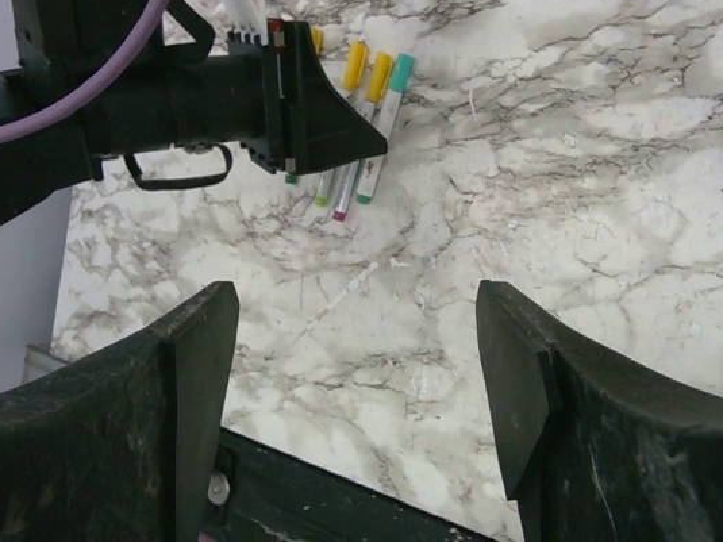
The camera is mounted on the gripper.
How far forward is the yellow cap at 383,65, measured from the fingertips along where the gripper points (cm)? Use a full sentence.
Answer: The fingertips would come level with the yellow cap at 383,65 after a forward move of 31.8 cm.
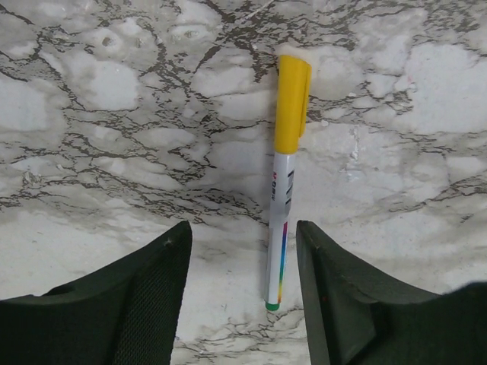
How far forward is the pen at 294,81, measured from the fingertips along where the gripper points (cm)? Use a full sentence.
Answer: The fingertips would come level with the pen at 294,81 after a forward move of 4.0 cm.
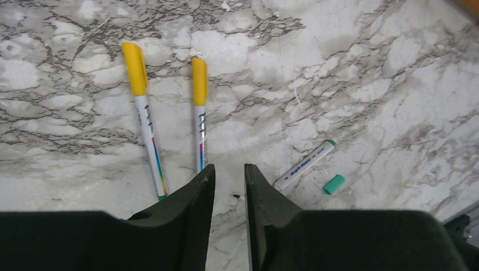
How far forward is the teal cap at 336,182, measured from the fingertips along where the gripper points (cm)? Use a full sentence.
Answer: The fingertips would come level with the teal cap at 336,182 after a forward move of 8.0 cm.
